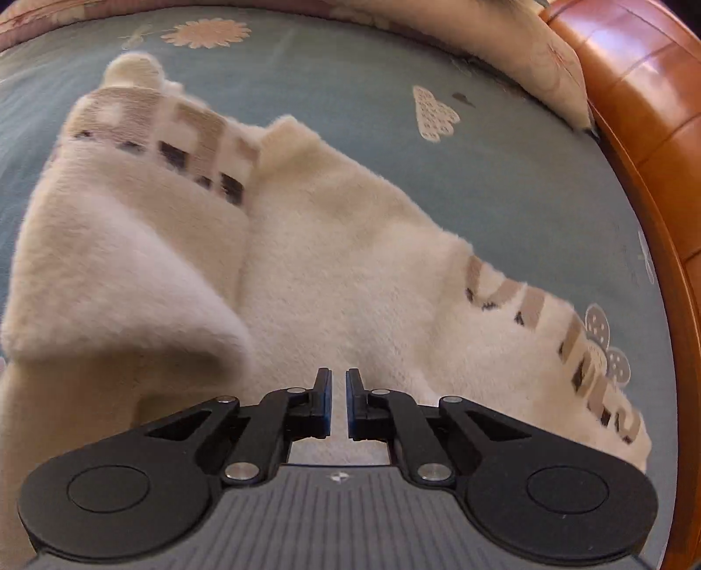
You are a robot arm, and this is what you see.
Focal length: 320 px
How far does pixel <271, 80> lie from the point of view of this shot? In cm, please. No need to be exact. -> 32 centimetres
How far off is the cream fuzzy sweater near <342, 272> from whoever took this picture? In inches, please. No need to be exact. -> 9 inches
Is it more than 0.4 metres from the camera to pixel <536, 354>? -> no
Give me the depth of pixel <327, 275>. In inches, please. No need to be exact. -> 9 inches
